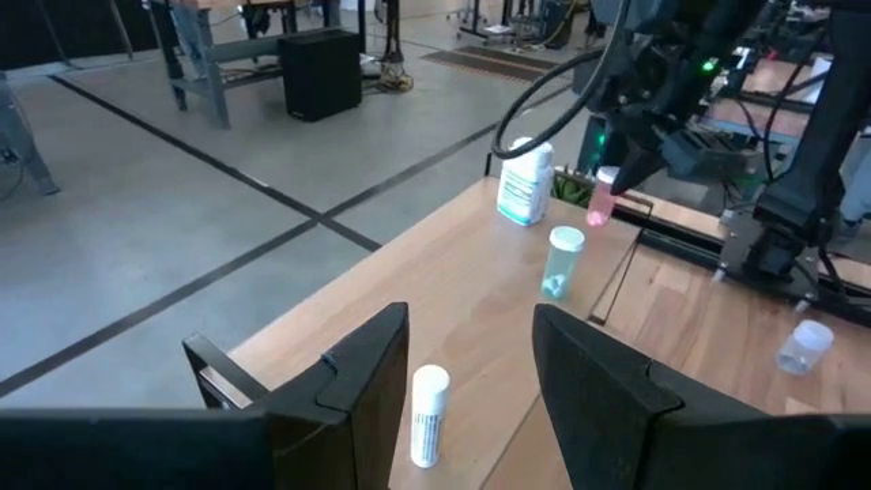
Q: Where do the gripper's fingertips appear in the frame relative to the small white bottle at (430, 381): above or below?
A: above
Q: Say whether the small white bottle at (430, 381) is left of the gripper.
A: yes
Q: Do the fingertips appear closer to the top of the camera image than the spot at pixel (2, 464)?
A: yes
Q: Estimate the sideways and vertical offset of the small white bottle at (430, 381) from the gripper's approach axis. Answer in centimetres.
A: 1.4 centimetres left / 8.1 centimetres down
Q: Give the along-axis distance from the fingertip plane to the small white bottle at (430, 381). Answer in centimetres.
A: 8.6 centimetres
